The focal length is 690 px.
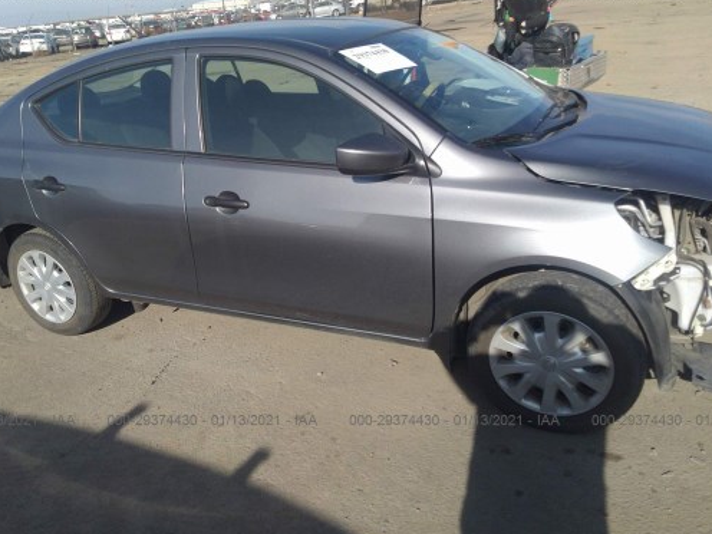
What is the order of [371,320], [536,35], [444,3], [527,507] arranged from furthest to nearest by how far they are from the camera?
[444,3]
[536,35]
[371,320]
[527,507]

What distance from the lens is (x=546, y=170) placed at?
2908 mm

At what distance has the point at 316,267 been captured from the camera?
3.30 meters

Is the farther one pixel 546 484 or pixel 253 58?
pixel 253 58

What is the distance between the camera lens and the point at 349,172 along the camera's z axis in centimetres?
296

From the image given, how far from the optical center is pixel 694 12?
20.1 meters

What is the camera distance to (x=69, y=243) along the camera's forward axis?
3.93 metres

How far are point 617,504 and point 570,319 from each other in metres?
0.73

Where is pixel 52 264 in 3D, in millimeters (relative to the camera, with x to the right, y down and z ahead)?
(-1808, -13, 4082)

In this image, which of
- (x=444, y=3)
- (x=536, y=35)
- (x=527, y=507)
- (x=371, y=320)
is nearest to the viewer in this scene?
(x=527, y=507)

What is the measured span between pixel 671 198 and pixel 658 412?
0.98 metres

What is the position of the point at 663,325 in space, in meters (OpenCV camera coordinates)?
(1.28, 0.24, 2.91)

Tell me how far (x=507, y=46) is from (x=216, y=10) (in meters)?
31.2

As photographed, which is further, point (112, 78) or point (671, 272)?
point (112, 78)

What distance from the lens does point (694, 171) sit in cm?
291

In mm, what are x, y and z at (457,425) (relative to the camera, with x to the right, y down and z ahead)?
(465, 729, 3223)

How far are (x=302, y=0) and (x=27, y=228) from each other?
29.0 metres

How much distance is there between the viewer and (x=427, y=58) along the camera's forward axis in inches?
145

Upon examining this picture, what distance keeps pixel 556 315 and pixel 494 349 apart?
0.33 meters

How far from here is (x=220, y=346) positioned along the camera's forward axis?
4.05 m

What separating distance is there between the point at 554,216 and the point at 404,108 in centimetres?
82

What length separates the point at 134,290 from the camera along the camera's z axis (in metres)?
3.92

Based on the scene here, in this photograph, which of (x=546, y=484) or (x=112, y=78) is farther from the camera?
(x=112, y=78)
